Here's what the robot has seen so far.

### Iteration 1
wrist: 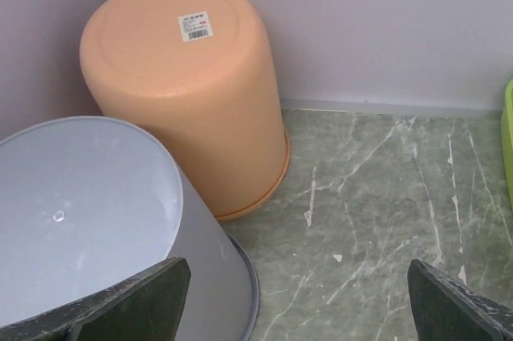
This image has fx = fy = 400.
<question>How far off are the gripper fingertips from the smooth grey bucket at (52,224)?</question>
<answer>0.252 metres</answer>

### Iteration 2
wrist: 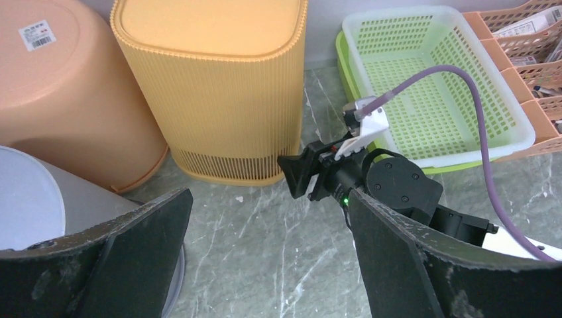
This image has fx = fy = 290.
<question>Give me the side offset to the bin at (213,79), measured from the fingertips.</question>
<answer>0.069 metres to the left</answer>
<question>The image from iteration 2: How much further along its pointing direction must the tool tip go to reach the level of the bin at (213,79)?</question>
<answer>0.183 metres</answer>
